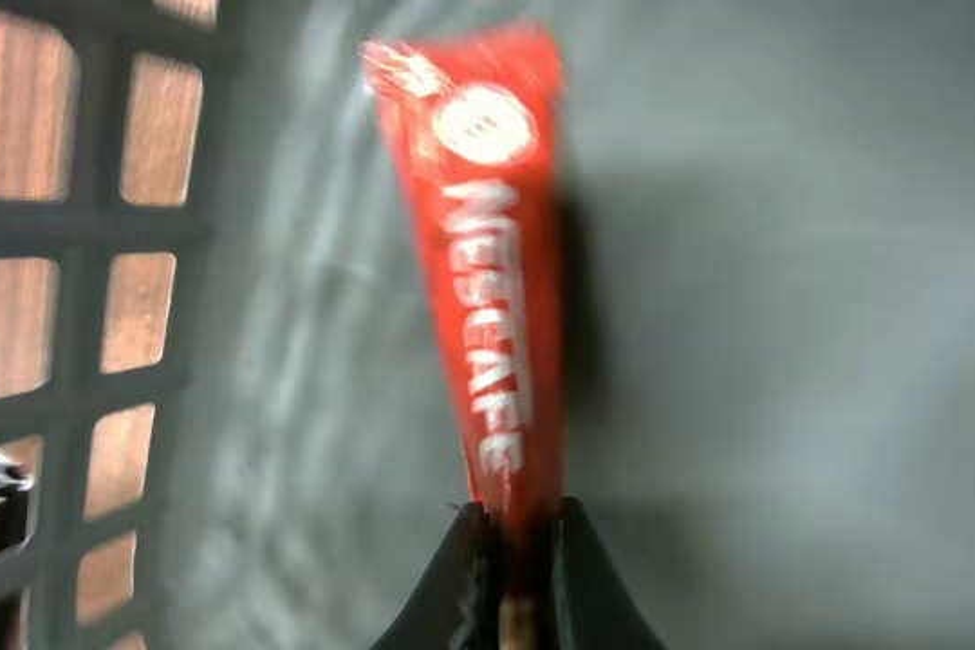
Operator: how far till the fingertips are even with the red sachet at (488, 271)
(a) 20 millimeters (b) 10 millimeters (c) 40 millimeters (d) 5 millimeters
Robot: a
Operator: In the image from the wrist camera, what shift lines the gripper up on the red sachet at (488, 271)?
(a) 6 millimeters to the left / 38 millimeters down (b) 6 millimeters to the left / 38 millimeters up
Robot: b
